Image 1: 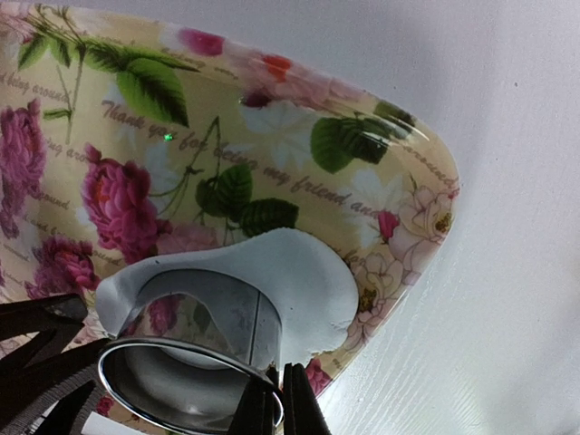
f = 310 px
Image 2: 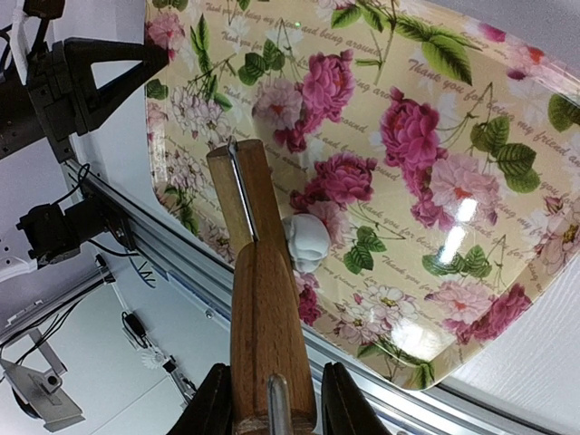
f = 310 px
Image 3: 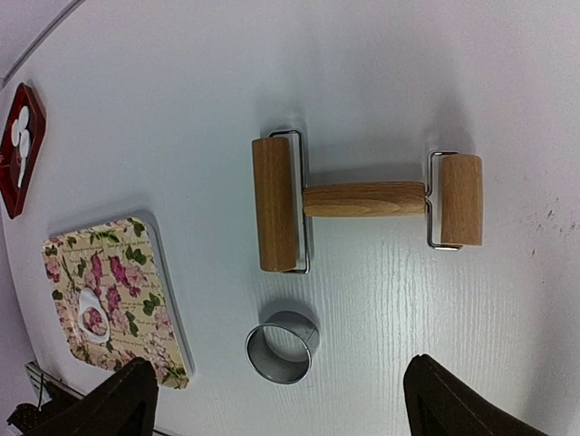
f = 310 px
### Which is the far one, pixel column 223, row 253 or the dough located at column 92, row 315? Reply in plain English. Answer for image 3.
The dough located at column 92, row 315 sits farther back.

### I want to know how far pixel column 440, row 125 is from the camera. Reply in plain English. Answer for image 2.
That's 11.9 cm.

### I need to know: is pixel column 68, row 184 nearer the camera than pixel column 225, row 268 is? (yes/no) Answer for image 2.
no

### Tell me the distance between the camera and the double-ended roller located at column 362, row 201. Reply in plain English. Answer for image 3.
It's 21.2 cm away.

